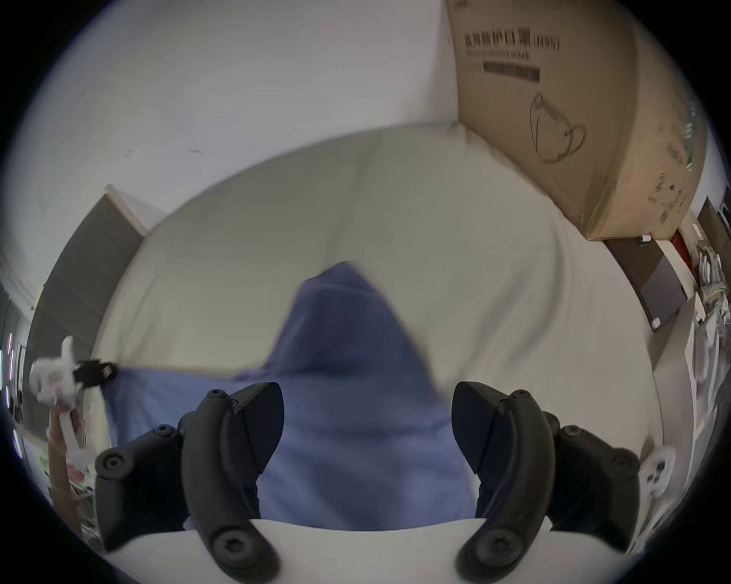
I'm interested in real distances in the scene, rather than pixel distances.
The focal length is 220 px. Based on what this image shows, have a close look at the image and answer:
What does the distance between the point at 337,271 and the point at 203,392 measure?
21.5 cm

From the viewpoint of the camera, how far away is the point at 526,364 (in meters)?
0.145

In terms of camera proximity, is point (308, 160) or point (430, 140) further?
point (308, 160)

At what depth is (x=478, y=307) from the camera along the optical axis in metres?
0.183

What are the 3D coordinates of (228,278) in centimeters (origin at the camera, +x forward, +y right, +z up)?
(28.0, -20.4, 2.1)

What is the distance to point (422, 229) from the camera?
0.253 meters

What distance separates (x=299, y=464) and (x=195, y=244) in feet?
1.556

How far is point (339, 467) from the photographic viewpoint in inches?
5.19

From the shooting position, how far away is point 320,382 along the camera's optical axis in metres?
0.189

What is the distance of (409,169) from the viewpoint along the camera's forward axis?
344 mm

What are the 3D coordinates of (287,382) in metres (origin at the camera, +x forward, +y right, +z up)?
(0.191, -0.076, -0.088)

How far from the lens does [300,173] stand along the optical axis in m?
0.430

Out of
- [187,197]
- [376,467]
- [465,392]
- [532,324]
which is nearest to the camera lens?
[465,392]

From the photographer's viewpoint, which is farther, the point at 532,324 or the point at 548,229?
the point at 548,229

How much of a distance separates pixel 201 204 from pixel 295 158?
0.354 meters

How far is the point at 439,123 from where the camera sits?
0.505 metres

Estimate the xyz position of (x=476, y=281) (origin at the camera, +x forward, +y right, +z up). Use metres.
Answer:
(0.199, 0.112, 0.011)

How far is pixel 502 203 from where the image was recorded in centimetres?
25.6

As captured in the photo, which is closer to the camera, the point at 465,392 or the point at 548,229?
the point at 465,392

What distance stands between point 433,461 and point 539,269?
21.9 cm

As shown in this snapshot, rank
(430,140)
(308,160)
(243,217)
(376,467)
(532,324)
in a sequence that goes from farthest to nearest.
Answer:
(308,160) > (430,140) > (243,217) > (532,324) > (376,467)

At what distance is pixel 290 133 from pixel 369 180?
453 mm

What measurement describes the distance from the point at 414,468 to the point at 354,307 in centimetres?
14.8
